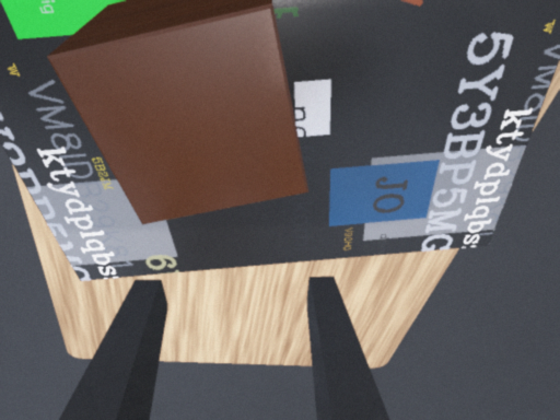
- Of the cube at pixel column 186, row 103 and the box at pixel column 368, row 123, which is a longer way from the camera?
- The box.
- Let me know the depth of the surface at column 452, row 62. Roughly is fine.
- 11 cm.
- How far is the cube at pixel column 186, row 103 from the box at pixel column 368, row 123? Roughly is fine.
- 6 cm.
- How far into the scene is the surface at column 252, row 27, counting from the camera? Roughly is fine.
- 6 cm.
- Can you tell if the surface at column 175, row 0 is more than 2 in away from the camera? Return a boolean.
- True
